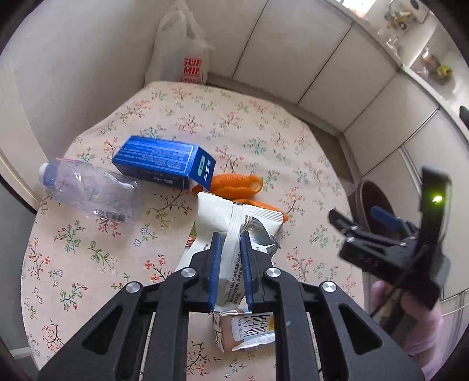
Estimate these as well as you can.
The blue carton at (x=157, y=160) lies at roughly 8.5 inches from the camera.
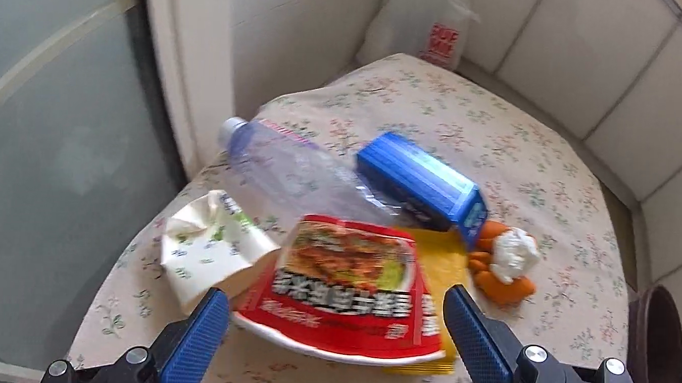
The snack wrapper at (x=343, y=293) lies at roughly 7.1 inches from the camera.
